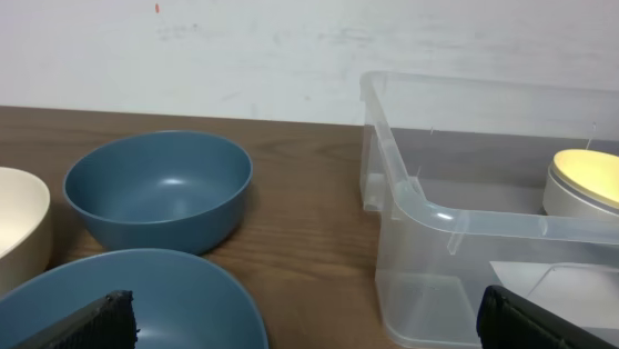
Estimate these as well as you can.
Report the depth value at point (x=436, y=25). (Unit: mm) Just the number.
532
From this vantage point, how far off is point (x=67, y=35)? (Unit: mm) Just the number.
532
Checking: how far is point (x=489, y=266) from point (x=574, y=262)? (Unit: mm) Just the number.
44
